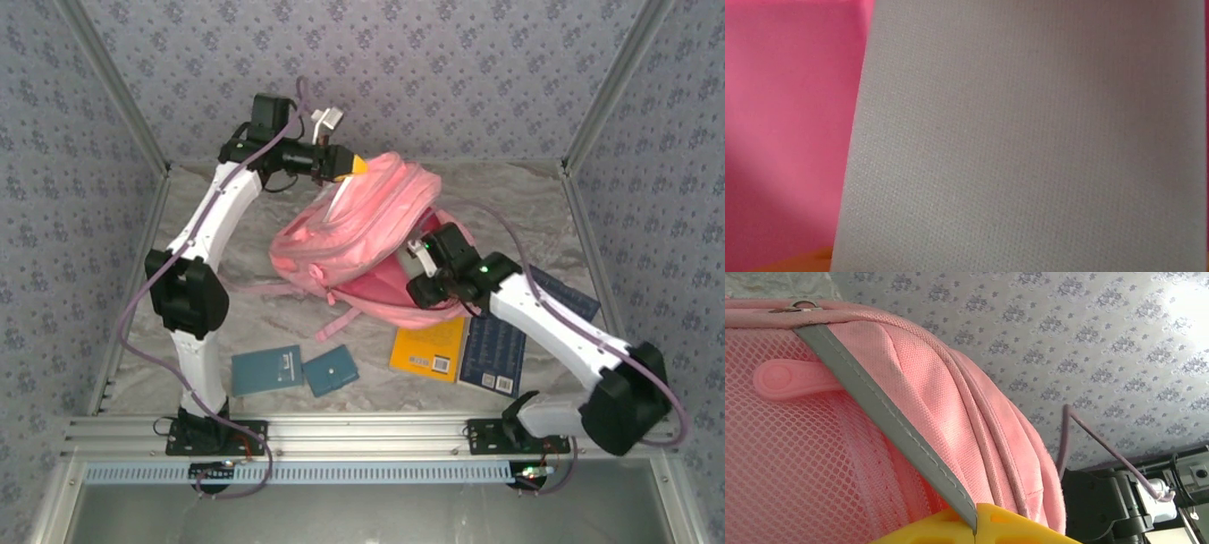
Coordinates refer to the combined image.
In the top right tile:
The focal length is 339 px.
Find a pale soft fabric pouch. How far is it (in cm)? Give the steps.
Location: (1028, 130)
Edges: (854, 121), (1205, 121)
Span in the image = 1205 - 854 = 351 px
Real span ≈ 6.6 cm
Depth = focal length × real span / span in the image = 339 × 6.6 / 351 = 6.4 cm
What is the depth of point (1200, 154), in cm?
6.0
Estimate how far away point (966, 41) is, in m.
0.067
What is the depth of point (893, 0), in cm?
7.1
